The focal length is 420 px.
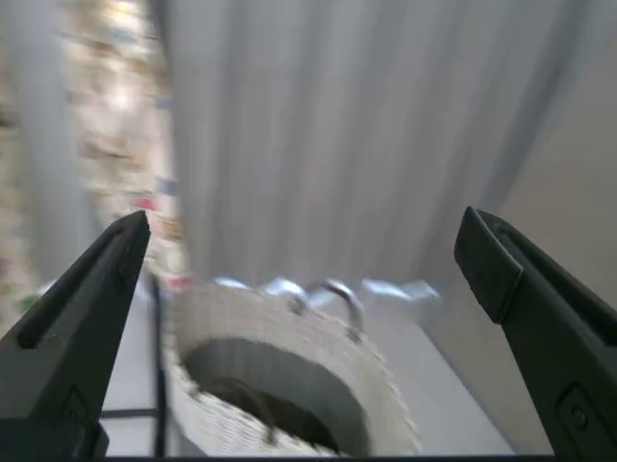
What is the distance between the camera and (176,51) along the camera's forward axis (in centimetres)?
111.0

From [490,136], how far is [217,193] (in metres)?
0.97

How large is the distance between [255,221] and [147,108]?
0.98m

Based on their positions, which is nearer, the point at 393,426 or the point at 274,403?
the point at 393,426

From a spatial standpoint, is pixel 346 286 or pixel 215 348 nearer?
pixel 215 348

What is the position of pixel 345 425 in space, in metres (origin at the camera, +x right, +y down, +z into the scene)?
(0.079, 0.424, 0.908)

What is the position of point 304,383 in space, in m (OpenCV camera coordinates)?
(-0.011, 0.352, 0.960)

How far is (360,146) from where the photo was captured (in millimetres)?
1419

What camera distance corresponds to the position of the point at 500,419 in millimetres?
1313

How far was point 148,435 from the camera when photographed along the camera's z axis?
102.0 cm

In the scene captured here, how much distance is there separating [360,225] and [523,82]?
2.331ft

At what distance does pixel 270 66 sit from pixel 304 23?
0.479ft

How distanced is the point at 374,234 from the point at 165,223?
1.17m

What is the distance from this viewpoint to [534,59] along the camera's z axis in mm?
1362

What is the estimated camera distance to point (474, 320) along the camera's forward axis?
145.9cm

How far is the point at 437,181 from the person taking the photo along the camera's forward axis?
1.57 meters

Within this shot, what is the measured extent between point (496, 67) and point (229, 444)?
52.36 inches

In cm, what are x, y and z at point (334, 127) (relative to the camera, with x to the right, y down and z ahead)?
(8.4, -33.7, 136.1)

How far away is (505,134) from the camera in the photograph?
1500 mm

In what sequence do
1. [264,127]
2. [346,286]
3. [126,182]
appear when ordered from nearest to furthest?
[126,182], [264,127], [346,286]

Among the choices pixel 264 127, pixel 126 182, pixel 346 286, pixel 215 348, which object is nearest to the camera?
pixel 126 182

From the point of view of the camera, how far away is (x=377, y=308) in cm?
167.8
